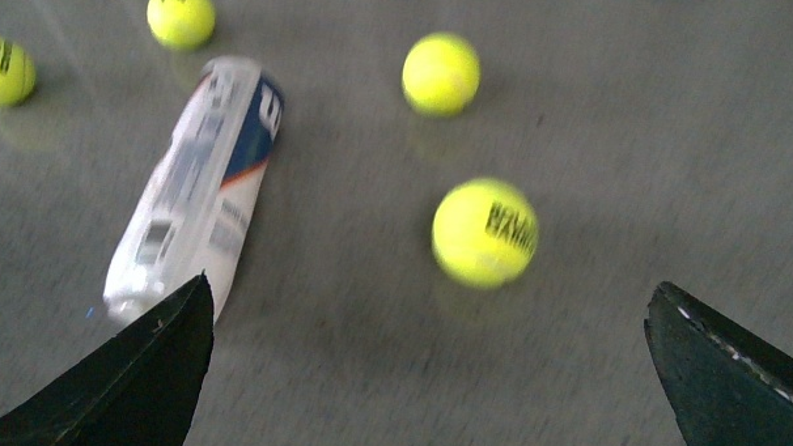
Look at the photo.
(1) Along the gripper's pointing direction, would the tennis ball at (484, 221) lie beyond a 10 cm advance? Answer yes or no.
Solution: yes
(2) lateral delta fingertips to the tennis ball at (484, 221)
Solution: right by 5.7 cm
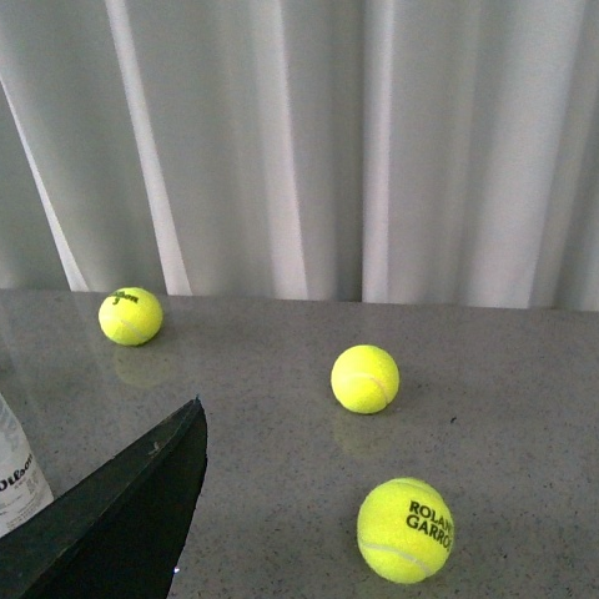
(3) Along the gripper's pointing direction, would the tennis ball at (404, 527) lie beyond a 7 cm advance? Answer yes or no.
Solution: yes
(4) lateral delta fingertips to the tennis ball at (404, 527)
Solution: right by 1.8 cm
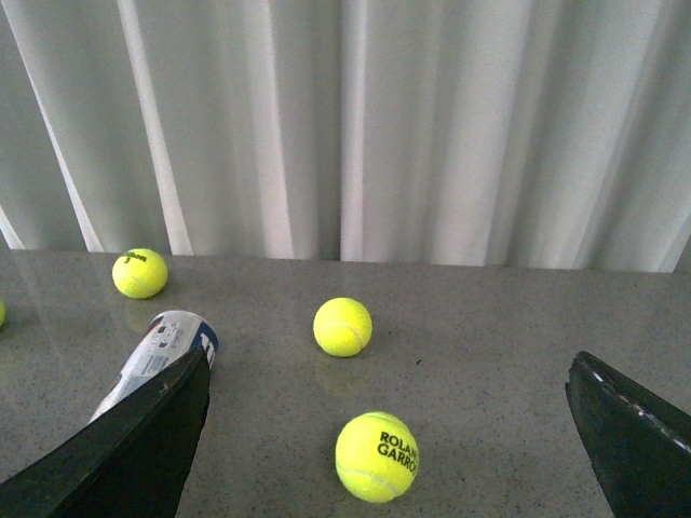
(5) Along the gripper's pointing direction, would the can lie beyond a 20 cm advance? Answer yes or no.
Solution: yes
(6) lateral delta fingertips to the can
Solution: left by 17.4 cm
